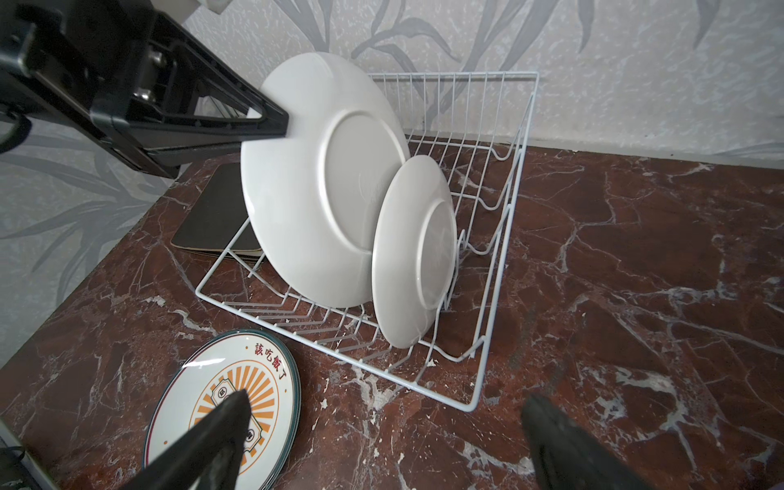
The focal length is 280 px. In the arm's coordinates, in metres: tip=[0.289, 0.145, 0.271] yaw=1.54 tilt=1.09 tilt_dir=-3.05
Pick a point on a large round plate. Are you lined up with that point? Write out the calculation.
Large round plate: at (313, 182)
Spot straight below the gripper: (431, 437)
Gap right in the image ≈ -0.051 m
Gap up in the image ≈ 0.133 m
Image right, in the arm's axes = (cos(yaw), sin(yaw)) = (cos(1.54), sin(1.54)) = (0.031, 1.000)
Image up, in the arm's axes = (-sin(yaw), cos(yaw)) = (-1.000, 0.031)
Move = gap right × image right + gap up × image up = -0.051 × (0.031, 1.000) + 0.133 × (-1.000, 0.031) = (-0.135, -0.047) m
Target = tip + move = (0.289, 0.145) + (-0.135, -0.047) = (0.154, 0.098) m
Length of the move = √((-0.135)² + (-0.047)²) = 0.143 m
Lined up (within 0.02 m)? 0.143 ≥ 0.02, so no
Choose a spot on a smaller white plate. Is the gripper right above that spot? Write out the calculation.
Smaller white plate: at (415, 250)
Spot straight below the gripper: (431, 437)
Gap right in the image ≈ 0.010 m (measured in the arm's xy plane; from this camera angle, the point appears left of the landing spot)
Gap up in the image ≈ 0.126 m
Image right, in the arm's axes = (cos(yaw), sin(yaw)) = (cos(1.54), sin(1.54)) = (0.031, 1.000)
Image up, in the arm's axes = (-sin(yaw), cos(yaw)) = (-1.000, 0.031)
Move = gap right × image right + gap up × image up = 0.010 × (0.031, 1.000) + 0.126 × (-1.000, 0.031) = (-0.126, 0.014) m
Target = tip + move = (0.289, 0.145) + (-0.126, 0.014) = (0.163, 0.159) m
Length of the move = √((-0.126)² + 0.014²) = 0.127 m
Lined up (within 0.02 m)? 0.127 ≥ 0.02, so no
